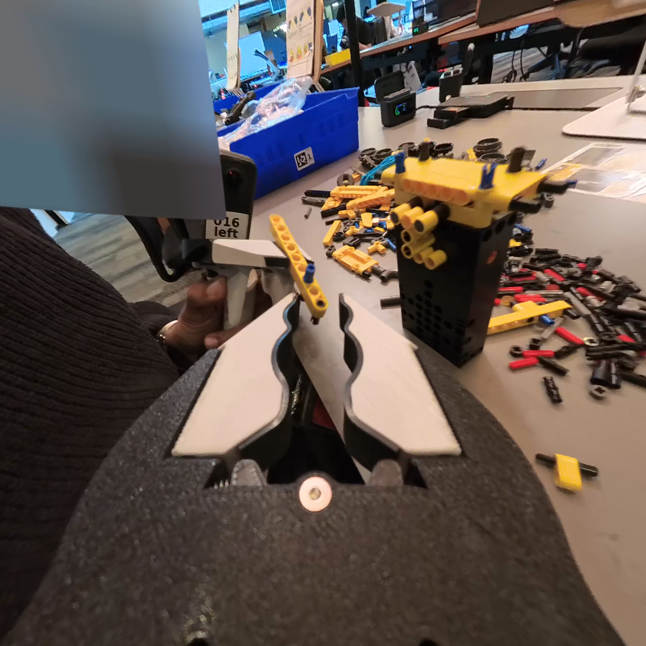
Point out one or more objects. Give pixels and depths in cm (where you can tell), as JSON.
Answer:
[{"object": "black block", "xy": [451, 304], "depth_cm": 15.7}, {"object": "blue bin", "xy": [297, 140], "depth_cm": 50.8}, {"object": "yellow beam", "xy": [297, 262], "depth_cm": 14.3}, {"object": "yellow assembly", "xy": [461, 185], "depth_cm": 11.4}, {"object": "table", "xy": [501, 410]}]

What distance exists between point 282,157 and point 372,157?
6.68 inches

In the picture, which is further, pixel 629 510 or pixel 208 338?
pixel 208 338

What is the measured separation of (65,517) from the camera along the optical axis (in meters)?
0.135

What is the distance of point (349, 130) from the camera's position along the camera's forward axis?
21.70 inches

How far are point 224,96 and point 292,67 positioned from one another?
142.8 cm

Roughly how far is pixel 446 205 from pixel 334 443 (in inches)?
5.98

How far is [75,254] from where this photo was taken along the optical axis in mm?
3129

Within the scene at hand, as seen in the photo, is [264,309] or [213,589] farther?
[264,309]

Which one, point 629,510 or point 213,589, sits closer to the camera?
point 213,589

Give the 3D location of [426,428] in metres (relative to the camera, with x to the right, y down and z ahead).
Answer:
(0.026, 0.027, 0.069)

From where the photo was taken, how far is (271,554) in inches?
1.75

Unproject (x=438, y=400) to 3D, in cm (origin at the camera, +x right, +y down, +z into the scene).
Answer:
(3.3, 2.2, 7.6)

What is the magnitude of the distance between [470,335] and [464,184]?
0.293 feet

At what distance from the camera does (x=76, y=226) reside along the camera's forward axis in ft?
13.023

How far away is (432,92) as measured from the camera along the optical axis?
2.645 ft

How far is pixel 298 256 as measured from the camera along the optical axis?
0.147 m

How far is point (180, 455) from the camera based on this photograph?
2.48 inches
